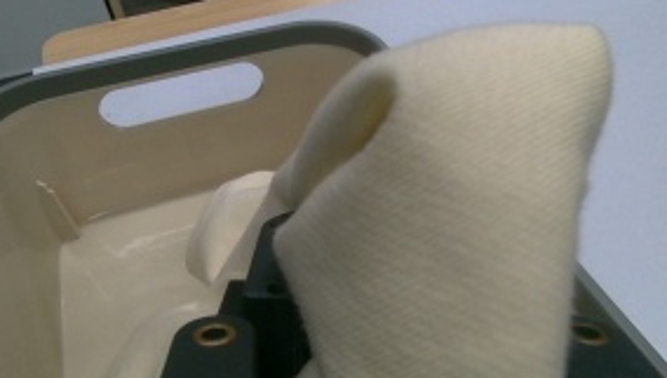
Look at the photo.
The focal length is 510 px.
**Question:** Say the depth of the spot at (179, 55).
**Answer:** 9.8 in

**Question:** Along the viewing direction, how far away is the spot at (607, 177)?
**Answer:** 12.4 in

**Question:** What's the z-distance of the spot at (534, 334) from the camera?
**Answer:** 2.4 in

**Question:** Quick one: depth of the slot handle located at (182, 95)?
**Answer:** 14.8 in

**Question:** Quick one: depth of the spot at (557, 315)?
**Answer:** 2.4 in

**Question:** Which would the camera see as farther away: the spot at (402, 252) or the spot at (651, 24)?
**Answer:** the spot at (651, 24)

